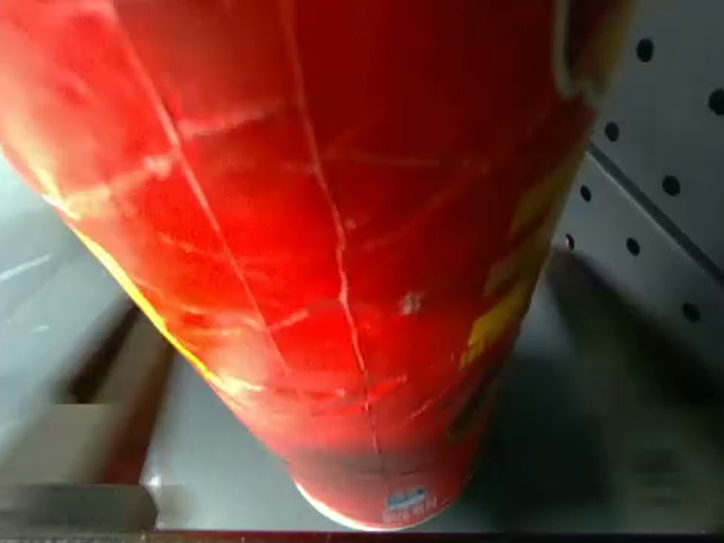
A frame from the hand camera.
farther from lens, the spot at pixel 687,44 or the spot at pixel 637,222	The spot at pixel 637,222
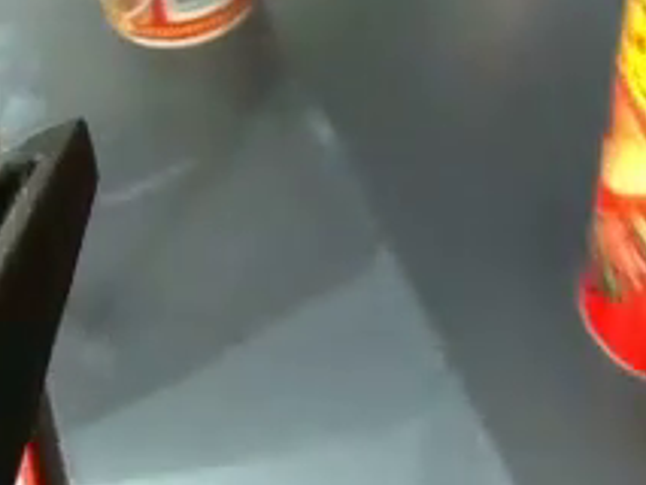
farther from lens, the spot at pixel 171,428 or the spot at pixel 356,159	The spot at pixel 356,159
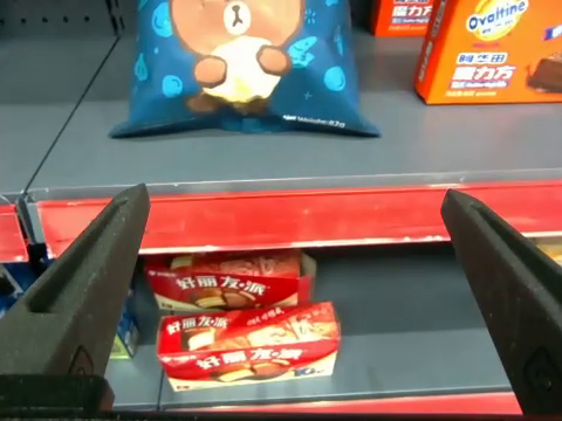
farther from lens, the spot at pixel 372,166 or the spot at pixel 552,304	The spot at pixel 372,166
